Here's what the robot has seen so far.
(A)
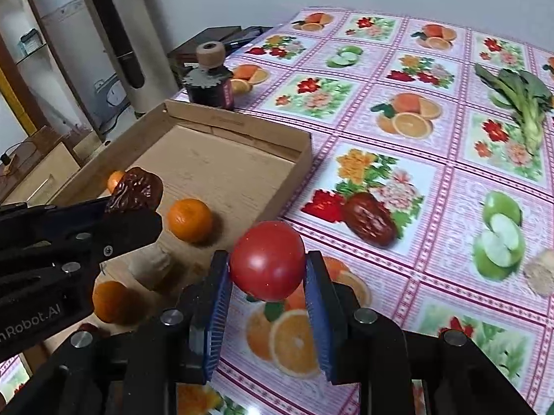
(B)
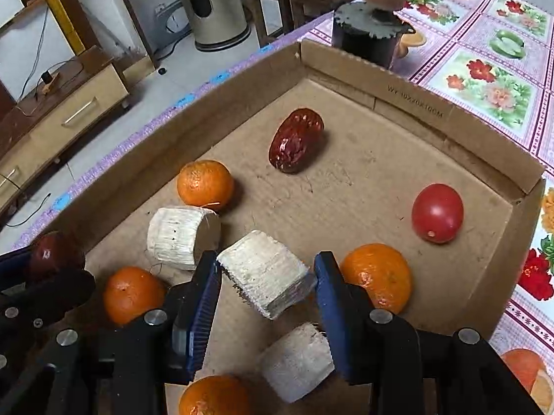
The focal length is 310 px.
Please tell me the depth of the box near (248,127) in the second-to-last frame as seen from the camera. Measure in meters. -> The picture puts the box near (248,127) in the second-to-last frame at a depth of 0.301 m.
